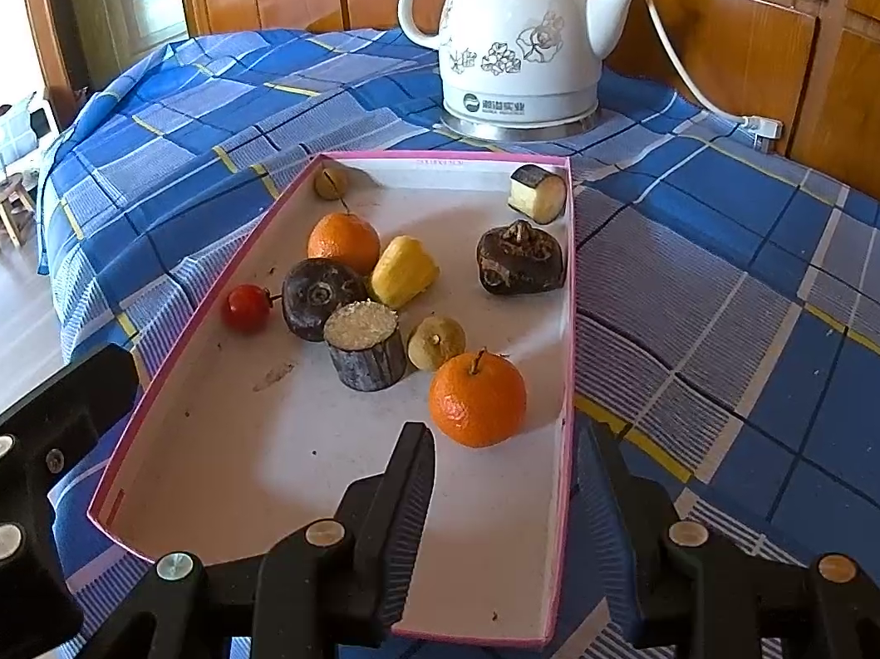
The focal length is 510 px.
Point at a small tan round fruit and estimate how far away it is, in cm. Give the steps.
Position in the image: (440, 336)
Edges: (408, 358), (459, 325)
Size in pixels = √((459 − 408)² + (358 − 325)²) = 61 px
Real size ≈ 2.7 cm
Depth = focal length × real size ÷ size in pixels = 510 × 2.7 ÷ 61 = 22.6 cm
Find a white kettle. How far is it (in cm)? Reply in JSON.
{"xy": [523, 40], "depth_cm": 37.1}
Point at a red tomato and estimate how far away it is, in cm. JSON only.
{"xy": [246, 314], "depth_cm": 24.6}
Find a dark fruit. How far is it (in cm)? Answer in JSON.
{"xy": [315, 287], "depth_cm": 24.5}
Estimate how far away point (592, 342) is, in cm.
25.8
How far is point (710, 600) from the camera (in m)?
0.06
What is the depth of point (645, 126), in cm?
46.7
